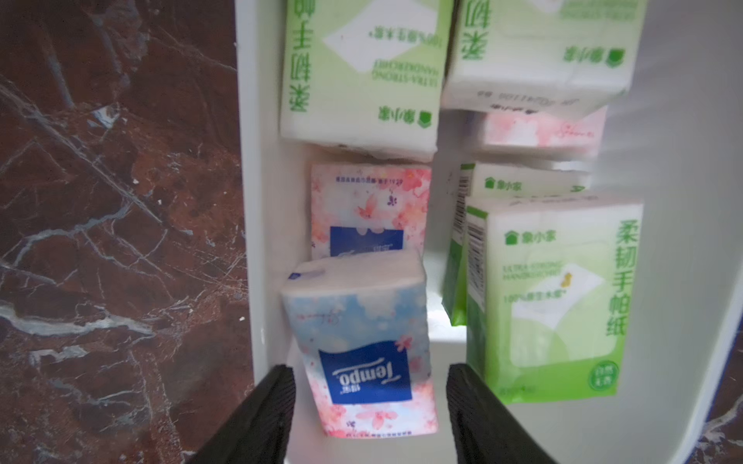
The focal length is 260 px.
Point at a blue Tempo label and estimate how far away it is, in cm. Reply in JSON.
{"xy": [367, 376], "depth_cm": 9.9}
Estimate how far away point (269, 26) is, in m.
0.08
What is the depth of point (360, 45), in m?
0.07
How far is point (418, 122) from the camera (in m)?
0.08
